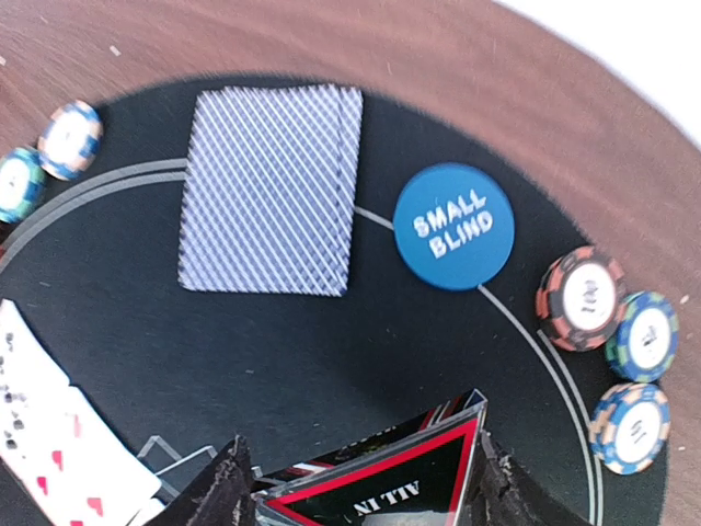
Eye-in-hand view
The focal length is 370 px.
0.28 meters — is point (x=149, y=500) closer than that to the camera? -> yes
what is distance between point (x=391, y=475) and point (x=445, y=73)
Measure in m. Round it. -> approx. 0.16 meters
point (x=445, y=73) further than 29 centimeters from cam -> no
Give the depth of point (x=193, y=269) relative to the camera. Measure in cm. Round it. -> approx. 14 centimeters
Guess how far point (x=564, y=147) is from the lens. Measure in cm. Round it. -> approx. 15 centimeters
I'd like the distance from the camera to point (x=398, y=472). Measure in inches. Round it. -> approx. 3 inches
